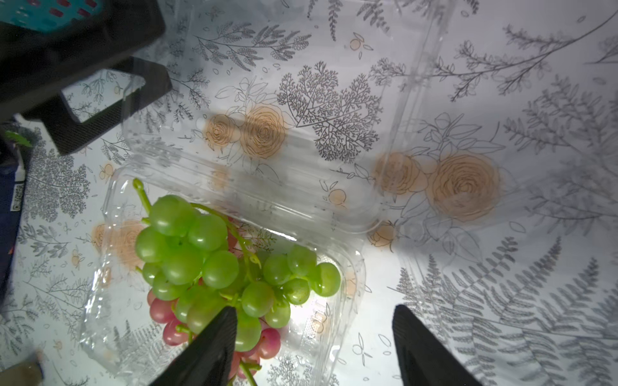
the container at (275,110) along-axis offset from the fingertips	11.8 centimetres
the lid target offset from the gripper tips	1.6 centimetres left, 7.5 centimetres up and 11.8 centimetres forward
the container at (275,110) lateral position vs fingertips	3.0 centimetres left
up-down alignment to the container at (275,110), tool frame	6.7 centimetres up
